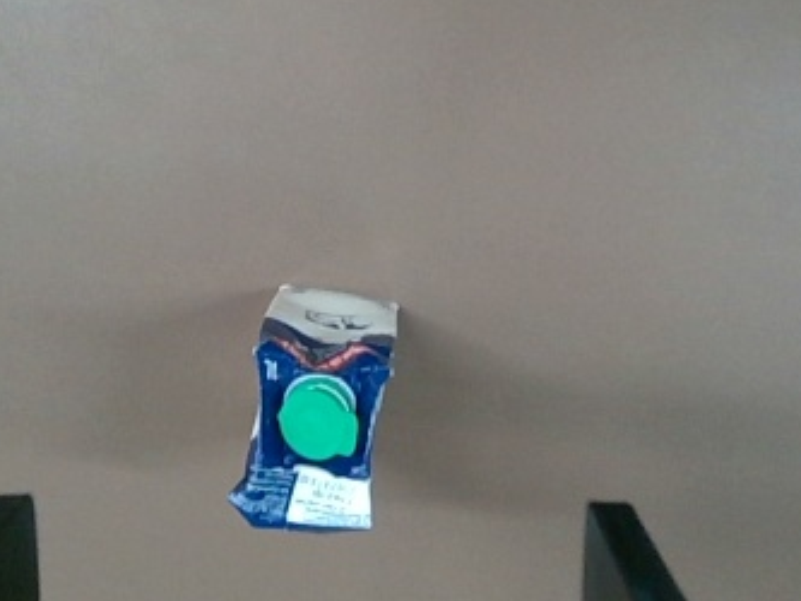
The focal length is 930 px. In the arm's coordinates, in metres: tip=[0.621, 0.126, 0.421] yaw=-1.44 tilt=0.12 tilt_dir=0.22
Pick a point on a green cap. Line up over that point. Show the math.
Green cap: at (318, 421)
Going straight down, the gripper lands at: (366, 286)
Error right in the picture ≈ -0.017 m
Error up in the picture ≈ -0.040 m
Picture right, in the arm's axes = (cos(yaw), sin(yaw)) = (cos(-1.44), sin(-1.44)) = (0.130, -0.991)
Picture up, in the arm's axes = (-sin(yaw), cos(yaw)) = (0.991, 0.130)
Move = error right × picture right + error up × picture up = -0.017 × (0.130, -0.991) + (-0.040) × (0.991, 0.130) = (-0.042, 0.012) m
Target = tip + move = (0.621, 0.126) + (-0.042, 0.012) = (0.579, 0.138) m
Length of the move = √((-0.042)² + 0.012²) = 0.044 m
Already lined up (within 0.02 m)? 0.044 ≥ 0.02, so no
